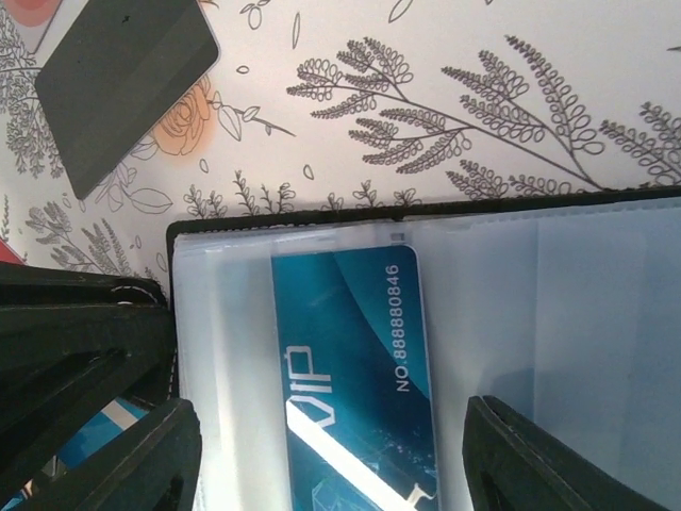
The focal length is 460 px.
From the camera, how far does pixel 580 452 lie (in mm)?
92

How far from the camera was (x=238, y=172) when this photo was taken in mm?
130

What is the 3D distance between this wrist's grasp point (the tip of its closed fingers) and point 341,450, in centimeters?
1.6

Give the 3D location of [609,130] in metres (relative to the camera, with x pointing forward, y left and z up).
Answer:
(0.086, -0.050, 0.023)

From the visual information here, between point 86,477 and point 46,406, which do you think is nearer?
point 86,477

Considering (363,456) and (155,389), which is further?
(155,389)

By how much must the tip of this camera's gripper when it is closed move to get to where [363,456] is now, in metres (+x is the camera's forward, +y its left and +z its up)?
(0.009, -0.006, -0.011)

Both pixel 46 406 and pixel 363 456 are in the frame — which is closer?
pixel 363 456

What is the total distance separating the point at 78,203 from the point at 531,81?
0.159 meters

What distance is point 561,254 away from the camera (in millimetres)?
90

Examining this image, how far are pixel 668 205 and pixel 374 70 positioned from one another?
2.60 inches

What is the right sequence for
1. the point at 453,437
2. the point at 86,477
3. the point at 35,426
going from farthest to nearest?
the point at 35,426 > the point at 453,437 > the point at 86,477

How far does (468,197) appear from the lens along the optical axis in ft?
0.326

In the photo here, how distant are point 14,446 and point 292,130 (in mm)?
112

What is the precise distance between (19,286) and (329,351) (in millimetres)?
88

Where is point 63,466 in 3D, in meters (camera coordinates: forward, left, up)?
(0.188, 0.118, -0.090)

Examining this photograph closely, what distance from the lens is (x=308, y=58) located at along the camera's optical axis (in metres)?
0.115

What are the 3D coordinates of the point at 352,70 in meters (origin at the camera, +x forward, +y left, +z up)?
(0.110, -0.003, 0.044)

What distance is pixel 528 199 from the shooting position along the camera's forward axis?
0.093m

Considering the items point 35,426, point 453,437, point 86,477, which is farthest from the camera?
point 35,426

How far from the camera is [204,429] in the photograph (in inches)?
5.01

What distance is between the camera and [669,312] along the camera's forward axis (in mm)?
83

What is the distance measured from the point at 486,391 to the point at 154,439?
2.60 inches

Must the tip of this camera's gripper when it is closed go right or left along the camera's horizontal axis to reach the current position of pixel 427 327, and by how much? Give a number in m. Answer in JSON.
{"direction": "right", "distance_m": 0.020}

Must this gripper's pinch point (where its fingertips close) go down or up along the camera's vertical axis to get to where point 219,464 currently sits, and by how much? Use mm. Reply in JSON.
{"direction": "down", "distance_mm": 24}

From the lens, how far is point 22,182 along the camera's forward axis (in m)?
0.187
